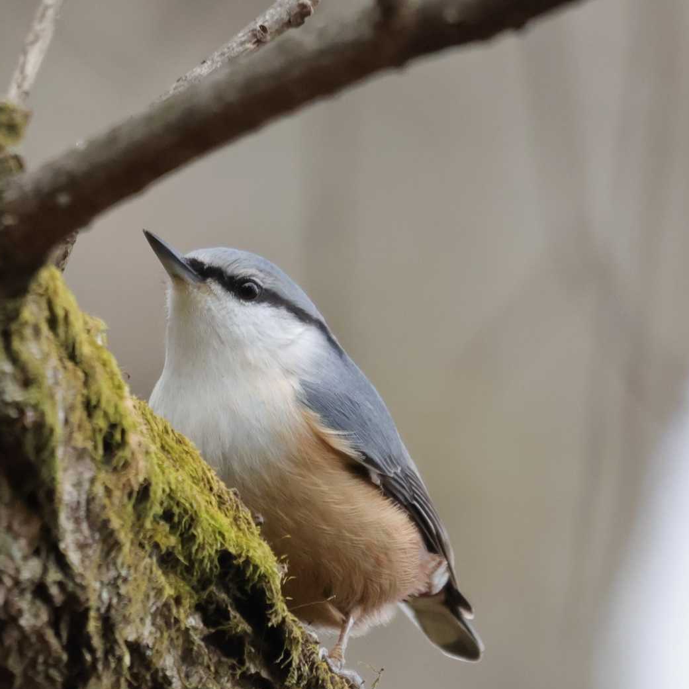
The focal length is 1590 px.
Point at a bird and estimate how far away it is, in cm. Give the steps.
Pixel: (306, 450)
Edges: (143, 230), (456, 657)
Apparent size = √((456 - 143)² + (657 - 230)²) = 529 px
True size ≈ 12.5 cm
Depth = focal length × true size / apparent size = 1590 × 12.5 / 529 = 37.6 cm
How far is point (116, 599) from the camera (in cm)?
24.3
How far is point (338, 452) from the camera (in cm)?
36.7
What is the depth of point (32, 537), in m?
0.23
